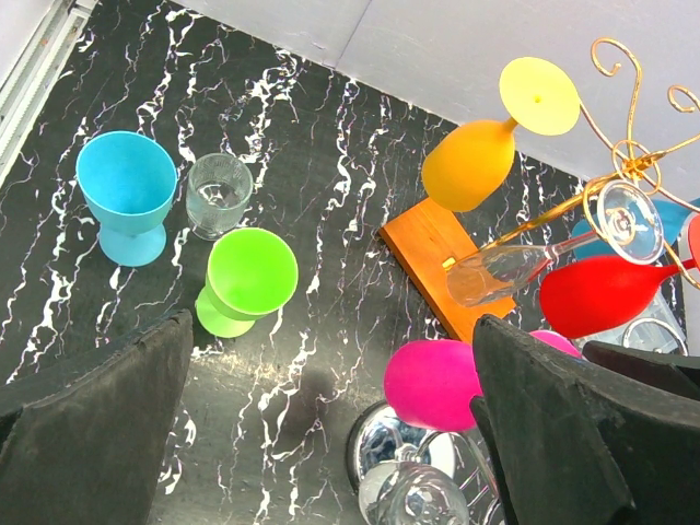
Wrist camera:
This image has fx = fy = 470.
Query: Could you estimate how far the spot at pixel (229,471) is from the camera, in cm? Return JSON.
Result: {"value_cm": 52.4}
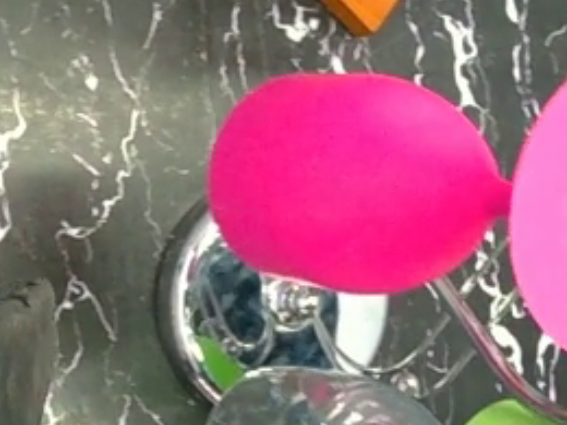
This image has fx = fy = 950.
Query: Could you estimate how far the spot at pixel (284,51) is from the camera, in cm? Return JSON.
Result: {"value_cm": 57.5}
